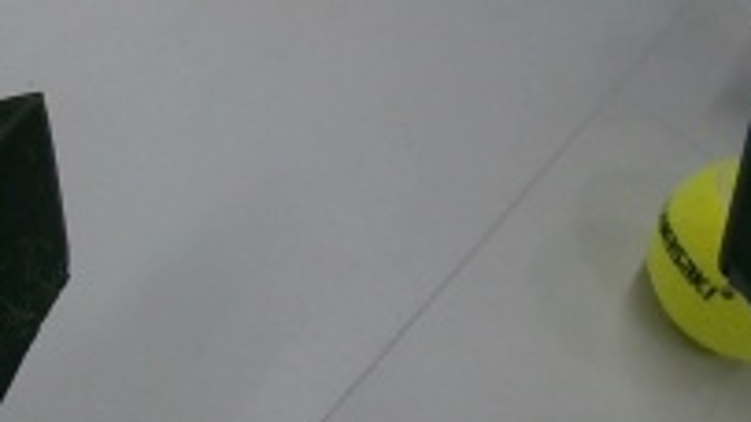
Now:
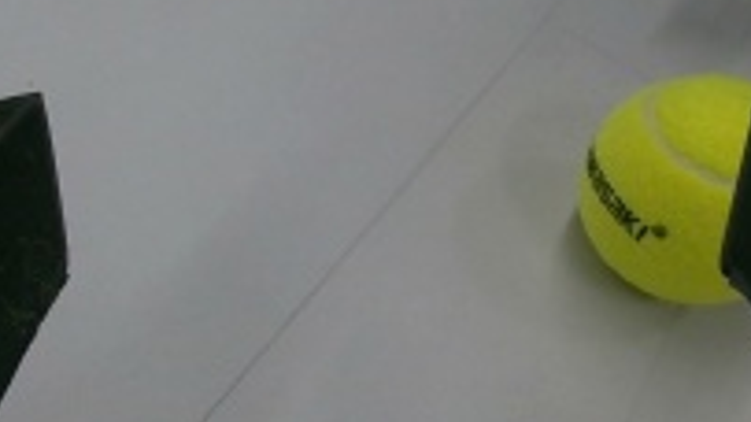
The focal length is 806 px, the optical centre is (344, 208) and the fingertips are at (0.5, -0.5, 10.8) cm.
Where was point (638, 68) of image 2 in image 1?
[696, 141]
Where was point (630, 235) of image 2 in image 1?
[699, 294]
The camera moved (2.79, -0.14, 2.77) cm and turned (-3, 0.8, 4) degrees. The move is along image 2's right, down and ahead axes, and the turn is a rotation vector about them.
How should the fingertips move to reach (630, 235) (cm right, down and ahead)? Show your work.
In image 1: (699, 294)
Lens distortion: small
Without the rotation = (699, 294) rotated by (3, -0.8, -4) degrees = (688, 227)
Shift in x = 688 − 630 = 58 px
Pixels from centre = 688 − 344 = 344 px
Depth = (focal length × move right − pixels from centre × move ahead) ÷ shift = (806 × 2.79 − 344 × 2.77) ÷ 58 = (2248.74 − 952.88) ÷ 58 = 1295.86 ÷ 58 = 22.3 cm
Right of the camera = (x − centre x) × depth ÷ focal length = (630 − 344) × 22.3 ÷ 806 = 7.9 cm
Down from the camera = (y − centre y) × depth ÷ focal length = (235 − 208) × 22.3 ÷ 806 = 0.7 cm
From the fingertips = (right, down, depth) − fingertips = (7.9, 0.7, 22.3) − (0.5, -0.5, 10.8) = (7.4, 1.2, 11.5) cm
Between the fingers? no
